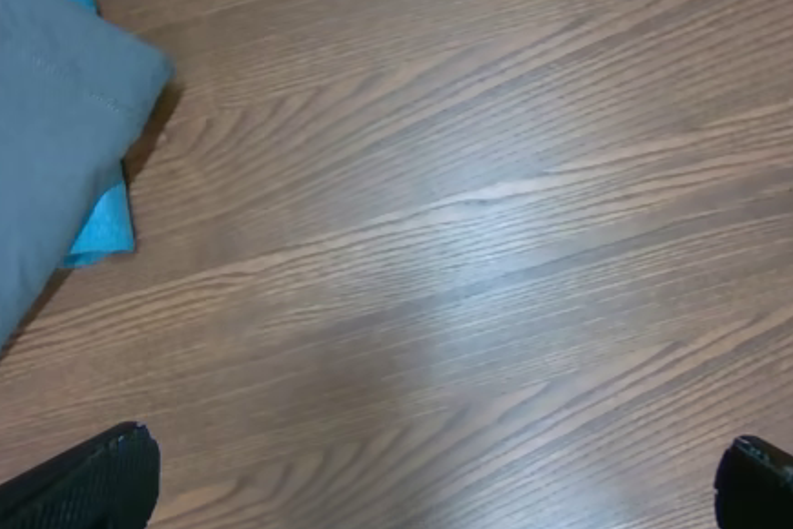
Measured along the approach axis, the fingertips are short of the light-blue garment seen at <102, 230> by 33.2 cm.
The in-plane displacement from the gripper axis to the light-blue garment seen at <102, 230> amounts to 25.5 cm to the left and 11.1 cm down.
